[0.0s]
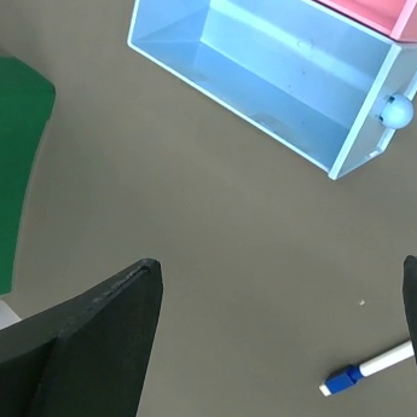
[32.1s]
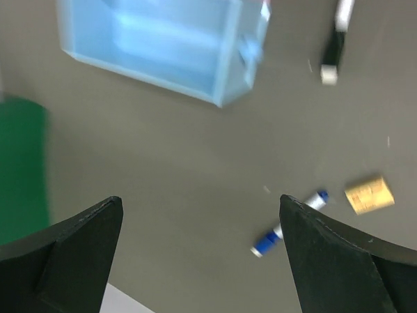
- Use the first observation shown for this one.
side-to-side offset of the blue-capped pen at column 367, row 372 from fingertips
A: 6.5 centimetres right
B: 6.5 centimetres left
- A
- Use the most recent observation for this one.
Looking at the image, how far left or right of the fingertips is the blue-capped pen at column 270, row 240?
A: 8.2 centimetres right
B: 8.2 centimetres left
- A
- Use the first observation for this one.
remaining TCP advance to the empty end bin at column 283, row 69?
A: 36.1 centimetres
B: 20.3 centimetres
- B
